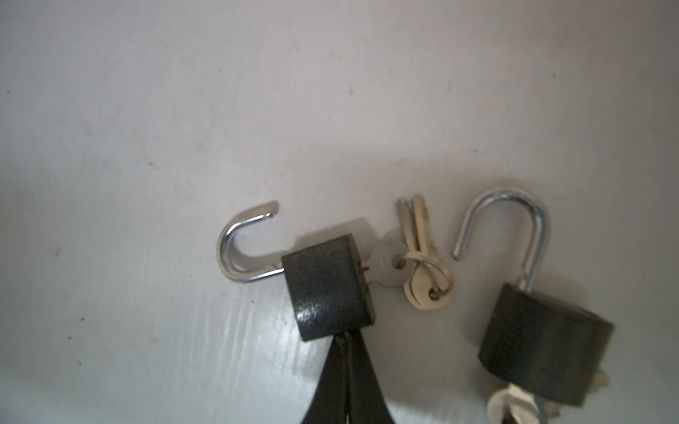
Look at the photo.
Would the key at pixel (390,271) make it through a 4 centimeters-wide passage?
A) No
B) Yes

B) Yes

